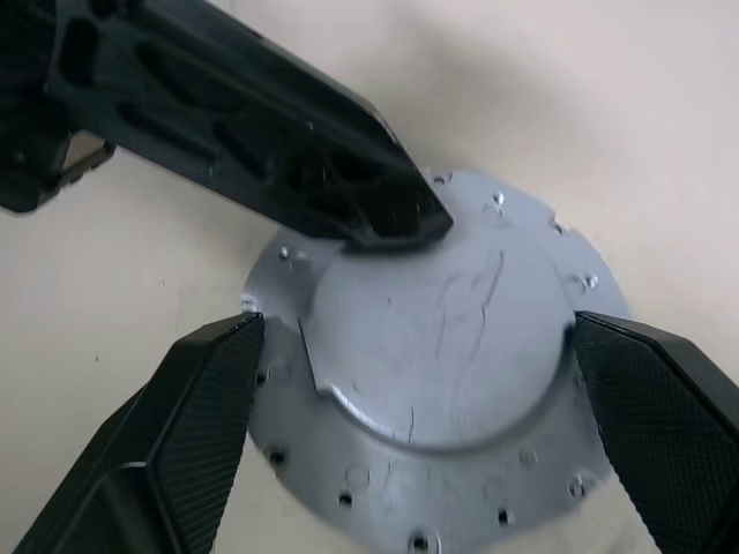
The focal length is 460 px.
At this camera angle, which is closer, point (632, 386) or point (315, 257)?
point (632, 386)

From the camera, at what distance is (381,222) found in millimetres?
95

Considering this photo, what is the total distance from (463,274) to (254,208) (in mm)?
47

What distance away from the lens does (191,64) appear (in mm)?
69

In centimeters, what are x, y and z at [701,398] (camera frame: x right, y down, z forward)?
(4.6, 1.7, 6.2)

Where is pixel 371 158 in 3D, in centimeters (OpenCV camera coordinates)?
(0.1, -2.2, 8.4)

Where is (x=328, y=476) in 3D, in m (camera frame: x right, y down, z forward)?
(-0.007, 0.039, 0.088)

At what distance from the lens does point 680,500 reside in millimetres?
64

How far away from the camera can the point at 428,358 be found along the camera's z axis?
3.78 inches

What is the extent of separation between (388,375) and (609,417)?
0.136ft

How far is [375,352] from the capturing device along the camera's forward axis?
0.318ft

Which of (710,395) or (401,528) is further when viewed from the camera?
(401,528)

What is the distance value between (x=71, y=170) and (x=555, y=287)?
0.10m

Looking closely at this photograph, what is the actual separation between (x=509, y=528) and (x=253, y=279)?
0.07 metres

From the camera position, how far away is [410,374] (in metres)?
0.10

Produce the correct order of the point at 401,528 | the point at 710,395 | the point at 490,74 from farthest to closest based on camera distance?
the point at 490,74 > the point at 401,528 > the point at 710,395

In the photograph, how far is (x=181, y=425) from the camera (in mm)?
61

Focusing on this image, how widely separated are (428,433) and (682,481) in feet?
0.14

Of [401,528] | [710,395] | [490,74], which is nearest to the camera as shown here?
[710,395]

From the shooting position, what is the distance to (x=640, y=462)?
73 millimetres

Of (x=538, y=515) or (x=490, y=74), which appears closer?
(x=538, y=515)

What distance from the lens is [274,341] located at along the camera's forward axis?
99 mm
